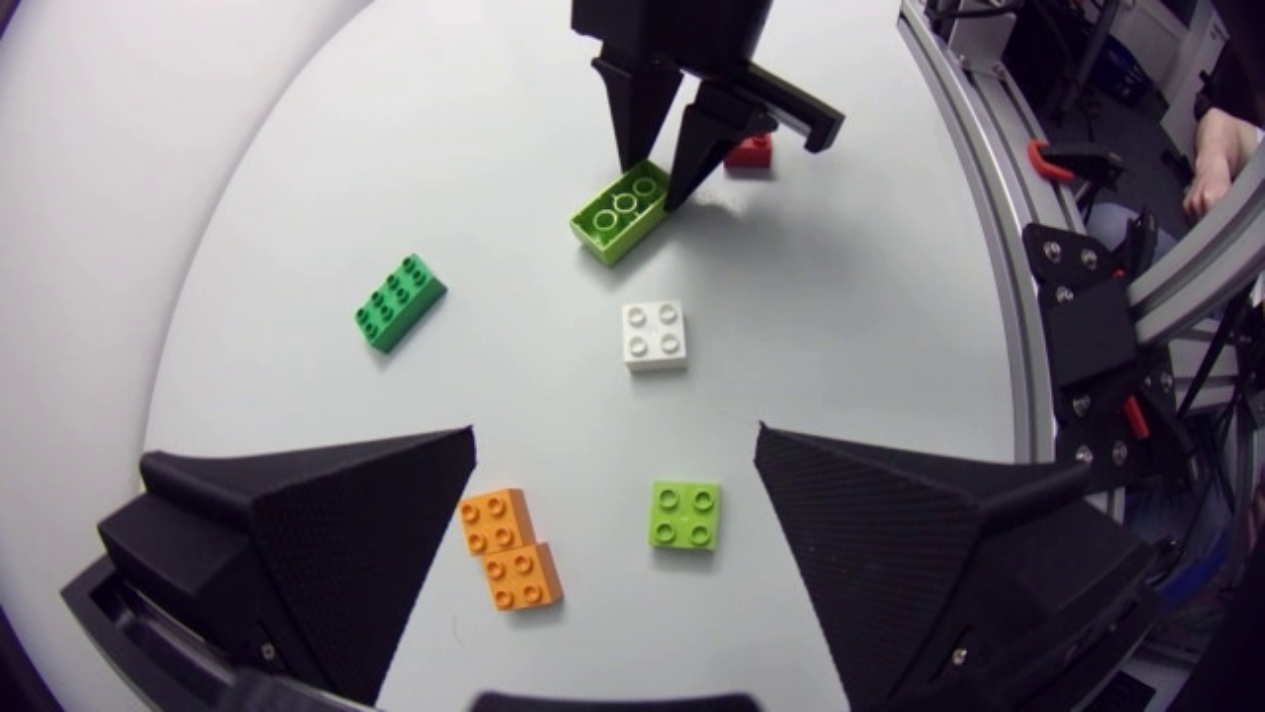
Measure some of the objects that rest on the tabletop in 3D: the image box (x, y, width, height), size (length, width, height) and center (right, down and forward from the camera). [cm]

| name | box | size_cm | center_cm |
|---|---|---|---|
| orange toy brick | [482, 544, 79, 67] | [3.3, 3.2, 2.2] | [-5.3, 11.4, 20.6] |
| white toy brick | [623, 301, 65, 71] | [3.3, 3.0, 2.2] | [1.2, -0.9, 23.3] |

